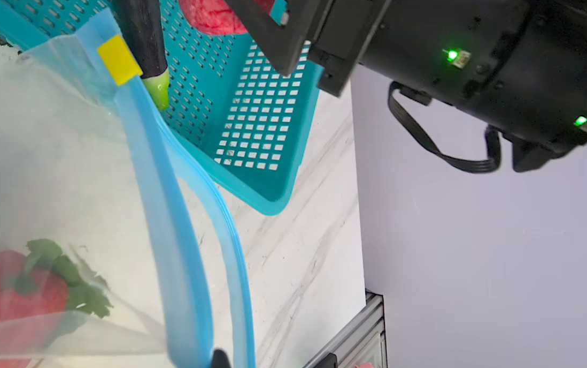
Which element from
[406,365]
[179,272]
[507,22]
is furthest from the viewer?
[406,365]

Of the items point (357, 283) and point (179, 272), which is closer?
point (179, 272)

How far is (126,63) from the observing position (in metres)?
0.104

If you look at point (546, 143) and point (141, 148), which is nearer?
point (141, 148)

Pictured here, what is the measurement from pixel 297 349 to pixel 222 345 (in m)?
0.177

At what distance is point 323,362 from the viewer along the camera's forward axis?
2.070 feet

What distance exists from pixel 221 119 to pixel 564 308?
622mm

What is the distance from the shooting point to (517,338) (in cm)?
74.1

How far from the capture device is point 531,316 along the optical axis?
724mm

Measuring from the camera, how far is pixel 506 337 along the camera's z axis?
751 millimetres

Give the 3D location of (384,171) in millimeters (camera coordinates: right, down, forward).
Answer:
(165, -25, 774)

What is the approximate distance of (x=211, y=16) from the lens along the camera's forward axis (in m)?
0.206

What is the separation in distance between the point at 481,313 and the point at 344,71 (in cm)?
70.4

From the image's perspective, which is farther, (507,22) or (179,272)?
(507,22)

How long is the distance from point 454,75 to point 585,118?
5.2 centimetres

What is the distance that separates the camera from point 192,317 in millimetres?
82

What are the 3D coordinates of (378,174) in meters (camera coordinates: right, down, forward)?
(0.157, -0.020, 0.782)

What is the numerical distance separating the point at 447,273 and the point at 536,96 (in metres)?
0.636

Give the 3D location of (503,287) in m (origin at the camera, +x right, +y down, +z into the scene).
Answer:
(0.341, 0.163, 0.732)

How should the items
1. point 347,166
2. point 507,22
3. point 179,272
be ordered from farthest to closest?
point 347,166, point 507,22, point 179,272

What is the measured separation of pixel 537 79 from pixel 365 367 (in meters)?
0.667

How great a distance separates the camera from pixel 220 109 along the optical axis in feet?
1.364

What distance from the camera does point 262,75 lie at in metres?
0.423
